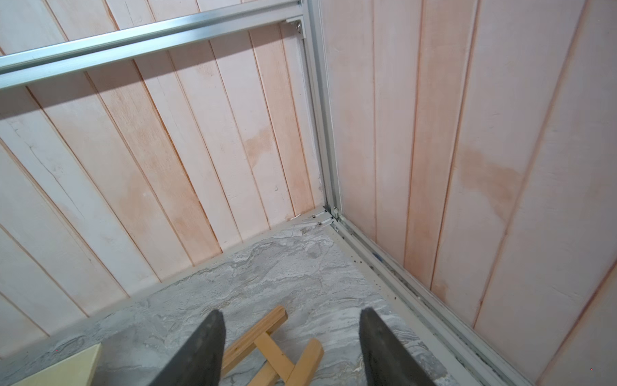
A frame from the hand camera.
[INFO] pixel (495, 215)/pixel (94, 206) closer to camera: Pixel (495, 215)
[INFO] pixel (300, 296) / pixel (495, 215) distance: 27.9 centimetres
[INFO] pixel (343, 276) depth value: 39.0 centimetres
